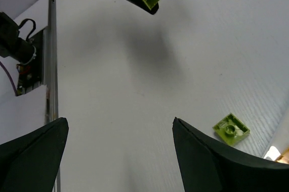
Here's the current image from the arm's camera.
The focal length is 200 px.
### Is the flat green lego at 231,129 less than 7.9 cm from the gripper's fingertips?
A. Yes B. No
B

